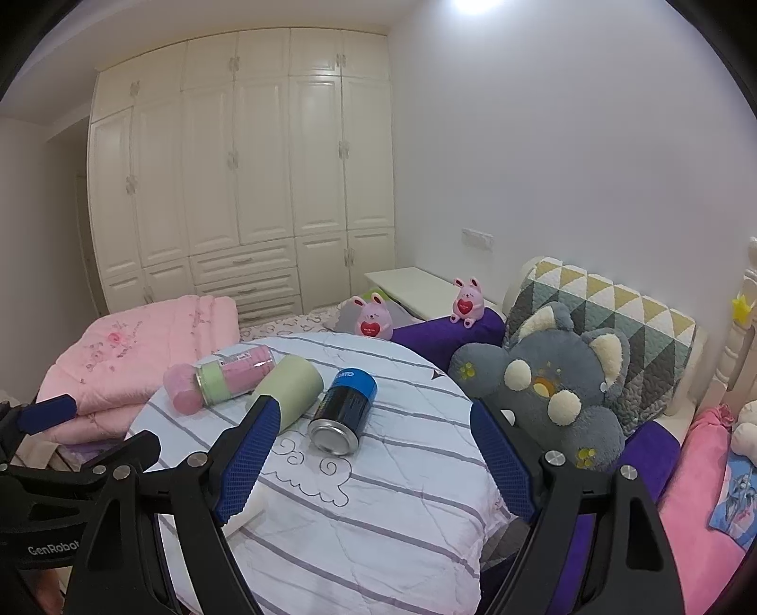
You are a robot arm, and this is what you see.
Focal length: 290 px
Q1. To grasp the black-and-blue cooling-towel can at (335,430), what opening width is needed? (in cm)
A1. 5.7 centimetres

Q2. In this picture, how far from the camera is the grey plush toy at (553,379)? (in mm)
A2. 661 millimetres

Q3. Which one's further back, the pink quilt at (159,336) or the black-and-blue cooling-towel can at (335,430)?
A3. The pink quilt

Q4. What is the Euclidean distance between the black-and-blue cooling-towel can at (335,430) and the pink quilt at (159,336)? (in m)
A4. 1.102 metres

